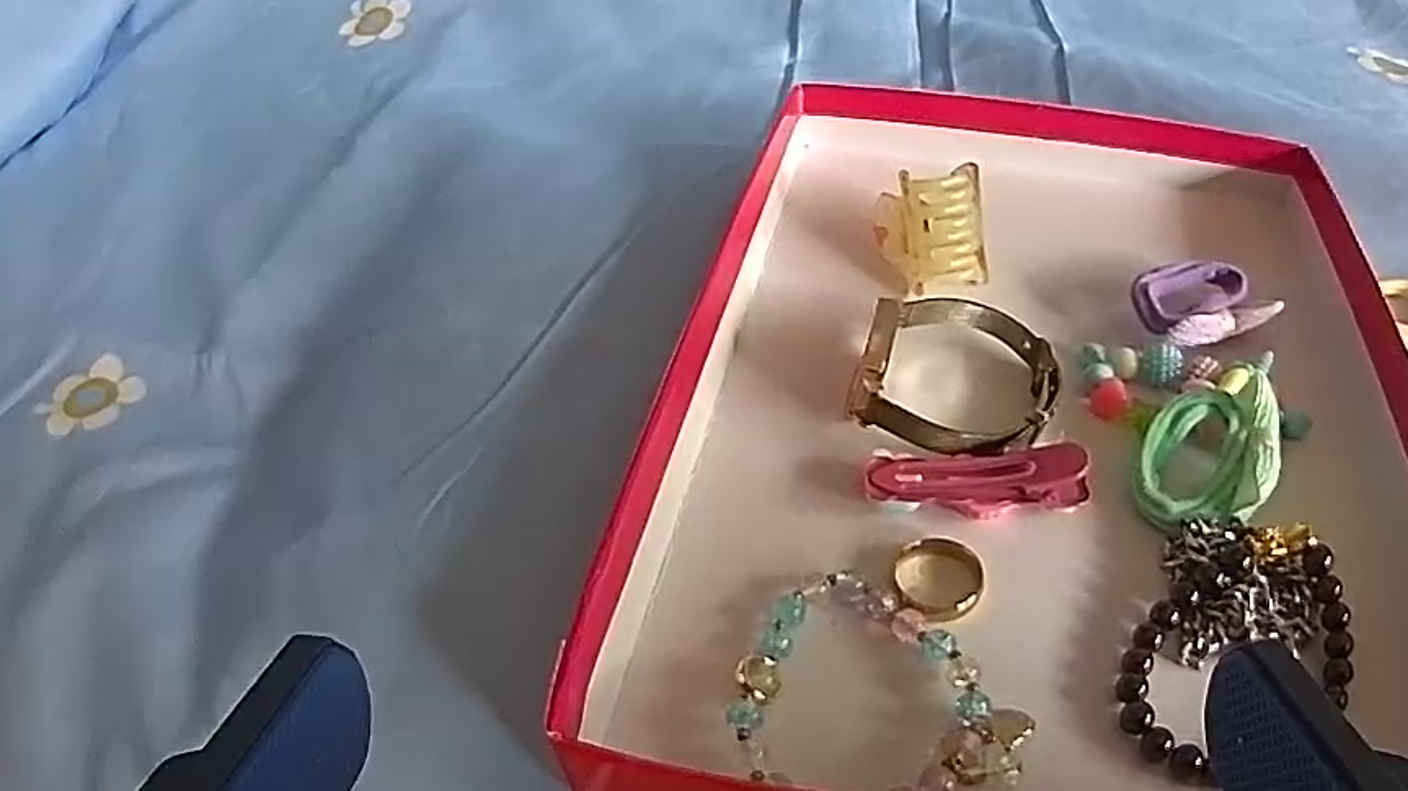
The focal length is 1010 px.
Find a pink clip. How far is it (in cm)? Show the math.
Location: (1046, 475)
Edges: (864, 489), (1087, 477)
Size in pixels = √((1087 - 864)² + (489 - 477)²) = 223 px
Actual size ≈ 5.7 cm
Distance = focal length · actual size / size in pixels = 1010 · 5.7 / 223 = 25.8 cm
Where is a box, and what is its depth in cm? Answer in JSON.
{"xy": [738, 498], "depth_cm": 26.1}
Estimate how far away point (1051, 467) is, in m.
0.249
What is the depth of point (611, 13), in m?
0.535
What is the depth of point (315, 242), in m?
0.390
